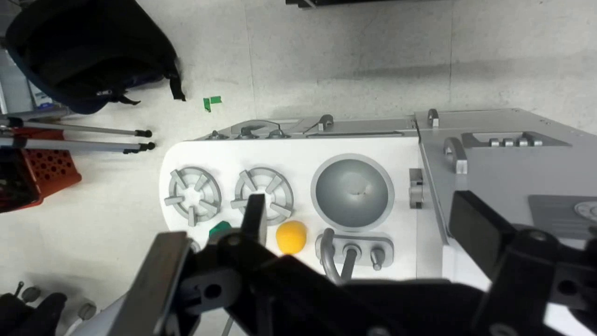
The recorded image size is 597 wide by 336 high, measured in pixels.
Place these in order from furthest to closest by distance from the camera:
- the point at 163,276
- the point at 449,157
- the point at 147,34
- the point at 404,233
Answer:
1. the point at 147,34
2. the point at 404,233
3. the point at 449,157
4. the point at 163,276

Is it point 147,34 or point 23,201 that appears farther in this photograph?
point 23,201

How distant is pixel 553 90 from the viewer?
0.917 meters

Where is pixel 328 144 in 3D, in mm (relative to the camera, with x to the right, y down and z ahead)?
(58, -47, 662)

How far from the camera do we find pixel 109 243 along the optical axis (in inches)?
60.41

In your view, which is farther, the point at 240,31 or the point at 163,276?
the point at 240,31

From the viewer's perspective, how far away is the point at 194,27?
1150mm

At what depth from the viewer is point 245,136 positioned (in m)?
0.741

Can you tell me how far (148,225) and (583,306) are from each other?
1521 millimetres

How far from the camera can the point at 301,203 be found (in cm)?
70.8

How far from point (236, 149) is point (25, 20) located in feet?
2.682

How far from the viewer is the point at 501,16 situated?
911mm

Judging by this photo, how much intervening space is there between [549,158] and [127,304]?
505mm

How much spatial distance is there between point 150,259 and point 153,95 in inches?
50.71

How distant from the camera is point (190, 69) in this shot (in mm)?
1191

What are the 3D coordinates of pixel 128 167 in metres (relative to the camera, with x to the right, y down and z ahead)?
(-0.686, -0.003, 1.384)

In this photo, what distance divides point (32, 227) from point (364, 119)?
1667mm

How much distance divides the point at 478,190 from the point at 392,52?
76.2cm

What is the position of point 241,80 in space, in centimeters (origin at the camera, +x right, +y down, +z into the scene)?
(-19.0, -29.6, 115.2)

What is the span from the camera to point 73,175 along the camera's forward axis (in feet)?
4.702

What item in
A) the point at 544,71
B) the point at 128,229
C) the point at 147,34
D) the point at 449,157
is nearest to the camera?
the point at 449,157

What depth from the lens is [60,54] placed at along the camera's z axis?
99.3 cm

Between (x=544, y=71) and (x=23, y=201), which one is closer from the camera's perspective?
(x=544, y=71)
